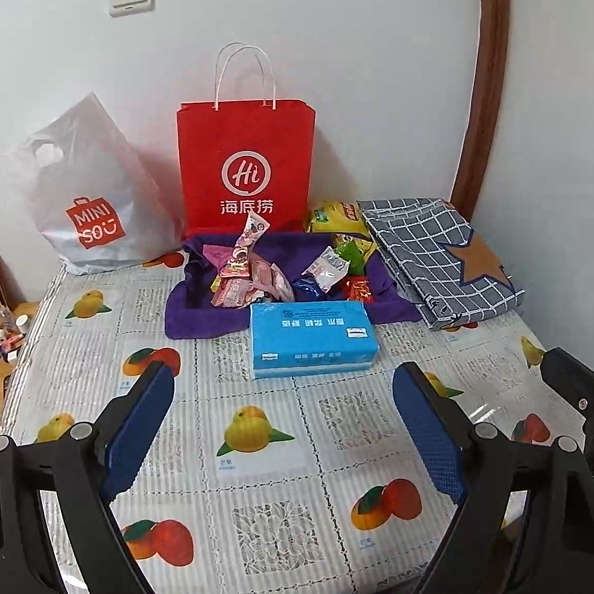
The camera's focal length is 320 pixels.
Input: Would the white plastic bag located at (94, 201) have to move leftward in the picture to reach its centre?
A) yes
B) no
Output: B) no
Input: Someone directly behind the camera, looking where it looks, wants to face the purple cloth located at (191, 316). Should they turn left or right?
A) left
B) right
Output: A) left
